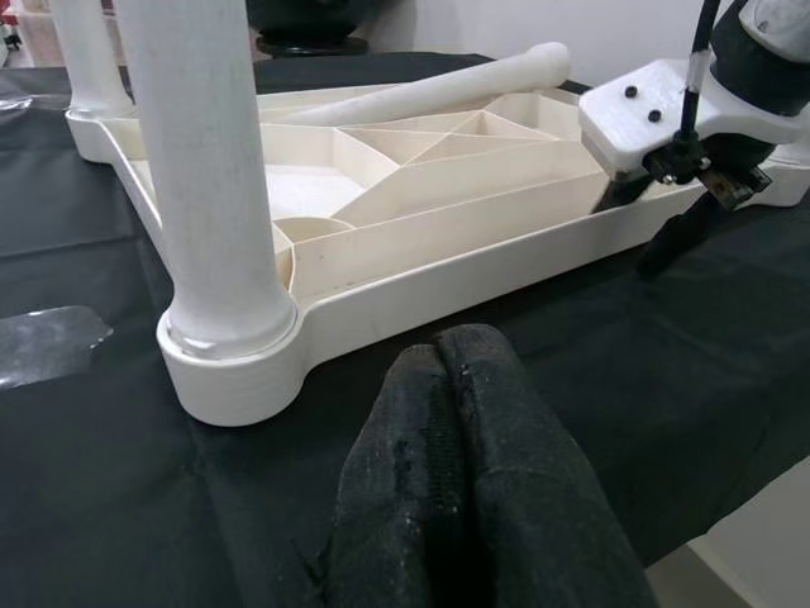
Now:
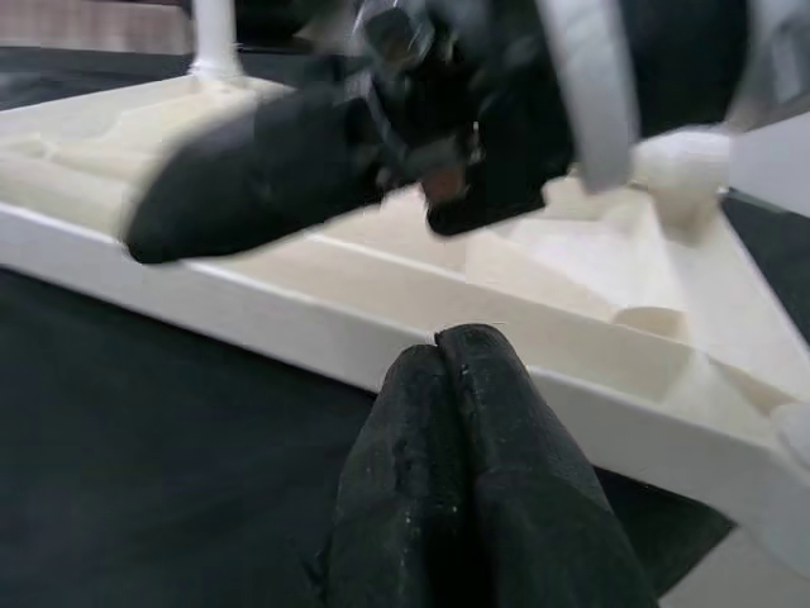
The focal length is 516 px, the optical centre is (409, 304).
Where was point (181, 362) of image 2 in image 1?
hidden
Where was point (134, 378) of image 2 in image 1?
hidden
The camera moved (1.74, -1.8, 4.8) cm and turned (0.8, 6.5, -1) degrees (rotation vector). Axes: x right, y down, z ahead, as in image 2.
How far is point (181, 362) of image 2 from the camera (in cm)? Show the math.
Same point in image 1: hidden, so can't triangulate
Depth ≈ 22.5 cm
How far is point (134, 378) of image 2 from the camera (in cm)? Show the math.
Same point in image 1: hidden, so can't triangulate
Depth ≈ 21.5 cm
